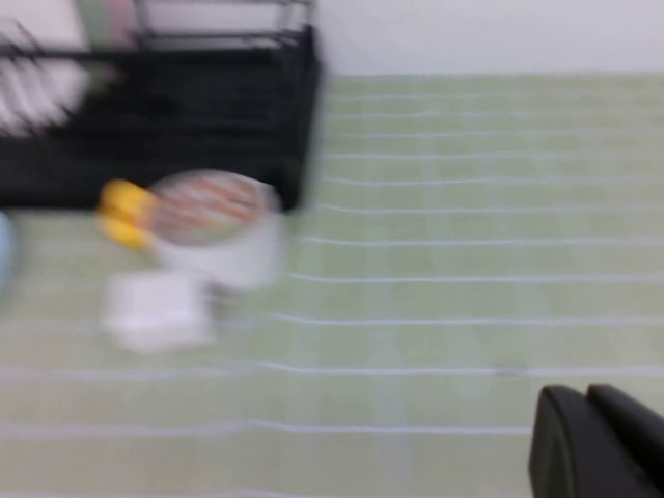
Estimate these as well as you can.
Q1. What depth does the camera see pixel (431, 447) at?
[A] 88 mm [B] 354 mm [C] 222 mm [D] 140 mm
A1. [B] 354 mm

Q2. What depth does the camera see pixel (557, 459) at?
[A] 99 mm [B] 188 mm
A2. [A] 99 mm

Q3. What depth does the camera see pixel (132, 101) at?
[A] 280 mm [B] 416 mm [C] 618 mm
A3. [C] 618 mm

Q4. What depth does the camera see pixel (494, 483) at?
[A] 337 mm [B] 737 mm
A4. [A] 337 mm

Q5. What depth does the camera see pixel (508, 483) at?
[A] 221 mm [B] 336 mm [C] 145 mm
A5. [B] 336 mm

